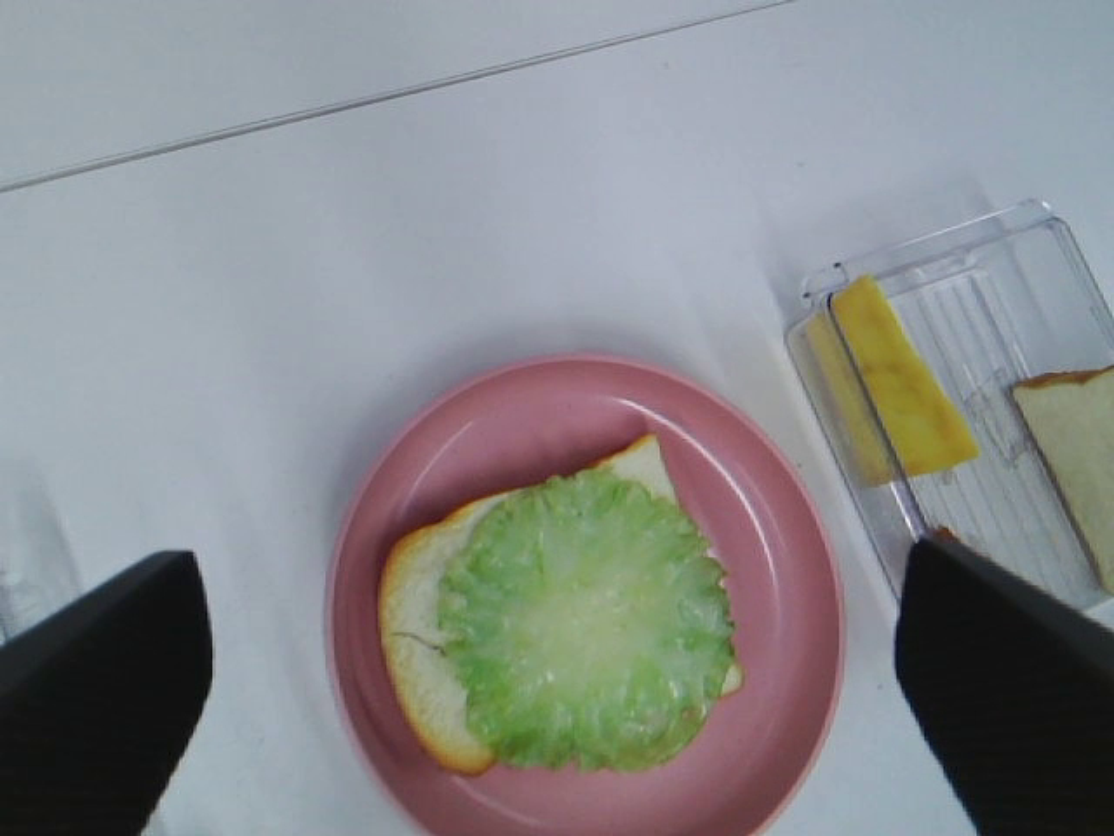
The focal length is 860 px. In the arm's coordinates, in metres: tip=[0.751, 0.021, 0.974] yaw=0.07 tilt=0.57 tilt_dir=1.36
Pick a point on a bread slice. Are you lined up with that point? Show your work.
Bread slice: pixel (430, 695)
Where the gripper would land: (439, 561)
Offset right in the image ≈ -0.002 m
Offset up in the image ≈ -0.050 m
Image right, in the arm's axes = (cos(yaw), sin(yaw)) = (cos(0.07), sin(0.07)) = (0.998, 0.070)
Image up, in the arm's axes = (-sin(yaw), cos(yaw)) = (-0.070, 0.998)
Move = offset right · image right + offset up · image up = -0.002 · (0.998, 0.070) + (-0.050) · (-0.070, 0.998) = (0.002, -0.050) m
Goal = tip + move = (0.751, 0.021) + (0.002, -0.050) = (0.753, -0.029) m
Distance to move = √(0.002² + (-0.050)²) = 0.050 m
Lined up (within 0.02 m)? 0.050 ≥ 0.02, so no
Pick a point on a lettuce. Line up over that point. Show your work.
Lettuce: pixel (585, 617)
Where the gripper would land: (439, 561)
Offset right in the image ≈ 0.058 m
Offset up in the image ≈ -0.022 m
Image right, in the arm's axes = (cos(yaw), sin(yaw)) = (cos(0.07), sin(0.07)) = (0.998, 0.070)
Image up, in the arm's axes = (-sin(yaw), cos(yaw)) = (-0.070, 0.998)
Move = offset right · image right + offset up · image up = 0.058 · (0.998, 0.070) + (-0.022) · (-0.070, 0.998) = (0.059, -0.018) m
Goal = tip + move = (0.751, 0.021) + (0.059, -0.018) = (0.810, 0.003) m
Distance to move = √(0.059² + (-0.018)²) = 0.062 m
Lined up before moving (within 0.02 m)? 0.062 ≥ 0.02, so no
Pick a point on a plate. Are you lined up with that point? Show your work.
Plate: pixel (535, 418)
Where the gripper would land: (439, 561)
Offset right in the image ≈ 0.040 m
Offset up in the image ≈ 0.059 m
Image right, in the arm's axes = (cos(yaw), sin(yaw)) = (cos(0.07), sin(0.07)) = (0.998, 0.070)
Image up, in the arm's axes = (-sin(yaw), cos(yaw)) = (-0.070, 0.998)
Move = offset right · image right + offset up · image up = 0.040 · (0.998, 0.070) + 0.059 · (-0.070, 0.998) = (0.036, 0.062) m
Goal = tip + move = (0.751, 0.021) + (0.036, 0.062) = (0.787, 0.083) m
Distance to move = √(0.036² + 0.062²) = 0.072 m
Lined up (within 0.02 m)? 0.072 ≥ 0.02, so no
